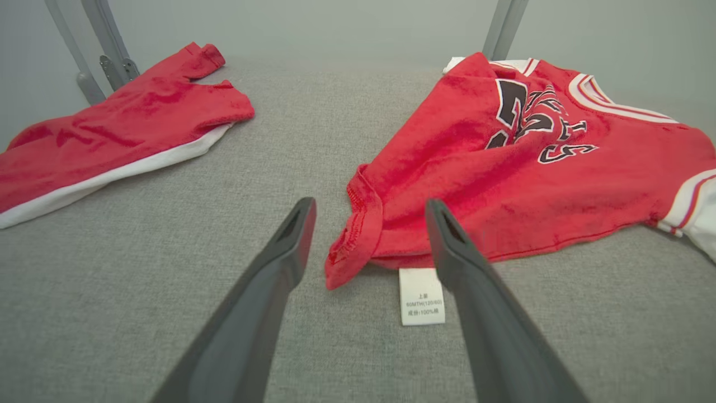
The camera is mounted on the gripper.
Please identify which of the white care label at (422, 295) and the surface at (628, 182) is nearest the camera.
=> white care label at (422, 295)
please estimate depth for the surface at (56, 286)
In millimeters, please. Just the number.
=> 155
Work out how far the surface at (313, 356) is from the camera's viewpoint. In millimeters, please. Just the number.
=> 147
